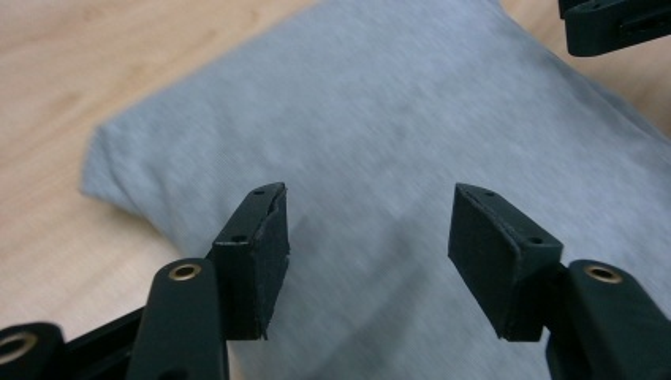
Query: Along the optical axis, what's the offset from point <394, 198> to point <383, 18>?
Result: approx. 2.6 inches
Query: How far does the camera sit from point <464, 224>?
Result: approx. 3.3 inches
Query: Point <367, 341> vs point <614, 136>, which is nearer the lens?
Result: point <367, 341>
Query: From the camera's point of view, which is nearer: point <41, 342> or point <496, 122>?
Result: point <41, 342>
